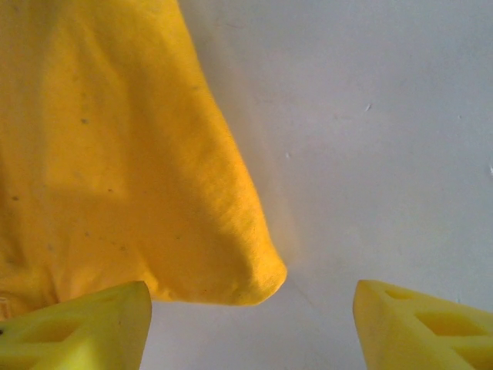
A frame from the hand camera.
To be in line with the cloth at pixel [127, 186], the fingertips should slide 6 cm left.
Depth-wise, along the approach, the cloth lies in front of the fingers by 7 cm.
